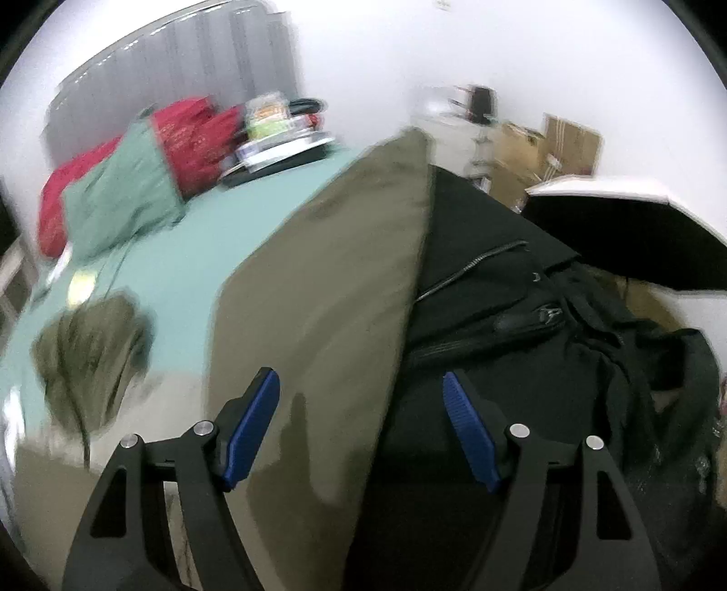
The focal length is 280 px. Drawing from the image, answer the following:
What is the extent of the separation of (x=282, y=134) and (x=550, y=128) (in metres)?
1.067

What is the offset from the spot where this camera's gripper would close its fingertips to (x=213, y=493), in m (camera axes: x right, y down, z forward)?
(-0.037, 0.010, -0.080)

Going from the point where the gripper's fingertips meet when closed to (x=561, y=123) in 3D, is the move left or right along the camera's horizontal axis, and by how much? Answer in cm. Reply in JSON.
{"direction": "right", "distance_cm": 80.2}

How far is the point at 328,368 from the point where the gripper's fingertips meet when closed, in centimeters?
5.2

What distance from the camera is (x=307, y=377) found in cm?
17.3

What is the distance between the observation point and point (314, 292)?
213 millimetres

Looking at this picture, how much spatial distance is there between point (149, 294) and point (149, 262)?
0.439 feet

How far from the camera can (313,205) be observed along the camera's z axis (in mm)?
281

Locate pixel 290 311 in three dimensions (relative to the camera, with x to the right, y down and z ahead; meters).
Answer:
(-0.055, 0.008, 0.210)

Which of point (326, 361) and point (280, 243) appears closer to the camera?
point (326, 361)

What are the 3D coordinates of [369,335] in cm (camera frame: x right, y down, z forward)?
(0.5, 2.3, 18.8)

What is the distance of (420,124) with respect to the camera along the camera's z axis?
1.361 m

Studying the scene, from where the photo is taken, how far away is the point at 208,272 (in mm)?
432

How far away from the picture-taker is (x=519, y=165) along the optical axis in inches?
41.49

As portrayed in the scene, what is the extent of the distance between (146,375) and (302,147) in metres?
0.729

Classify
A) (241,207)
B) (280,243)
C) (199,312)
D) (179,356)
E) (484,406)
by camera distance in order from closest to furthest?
(484,406) → (280,243) → (179,356) → (199,312) → (241,207)

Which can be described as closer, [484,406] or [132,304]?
[484,406]

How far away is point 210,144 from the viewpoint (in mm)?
697

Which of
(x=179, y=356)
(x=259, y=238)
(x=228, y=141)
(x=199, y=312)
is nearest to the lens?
(x=179, y=356)

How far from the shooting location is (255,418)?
8.9cm

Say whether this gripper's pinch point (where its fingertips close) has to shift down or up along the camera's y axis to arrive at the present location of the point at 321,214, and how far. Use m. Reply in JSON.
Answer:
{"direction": "up", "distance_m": 0.122}

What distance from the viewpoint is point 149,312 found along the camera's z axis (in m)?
0.378

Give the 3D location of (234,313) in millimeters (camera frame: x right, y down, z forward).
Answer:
(-120, 12, 243)

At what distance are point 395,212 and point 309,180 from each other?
0.514 metres

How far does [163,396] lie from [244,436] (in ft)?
0.920

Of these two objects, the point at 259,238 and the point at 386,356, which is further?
the point at 259,238

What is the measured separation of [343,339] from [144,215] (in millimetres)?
753
